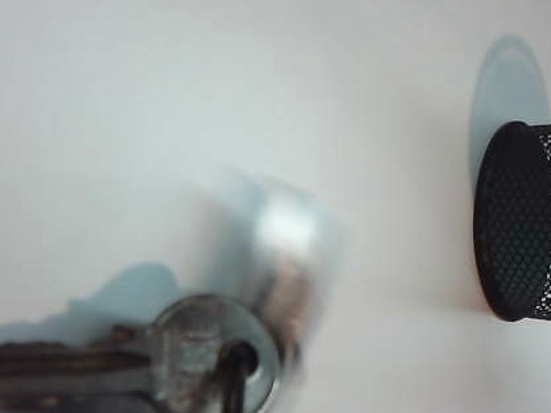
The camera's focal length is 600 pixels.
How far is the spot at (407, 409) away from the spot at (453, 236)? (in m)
roughly 0.061 m

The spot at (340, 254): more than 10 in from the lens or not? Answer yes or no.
no

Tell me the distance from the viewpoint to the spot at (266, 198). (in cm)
roughly 13.5 cm

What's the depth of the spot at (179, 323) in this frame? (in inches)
roughly 4.4 in

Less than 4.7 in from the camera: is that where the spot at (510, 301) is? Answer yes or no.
no

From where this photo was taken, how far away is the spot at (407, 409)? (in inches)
roughly 7.2 in

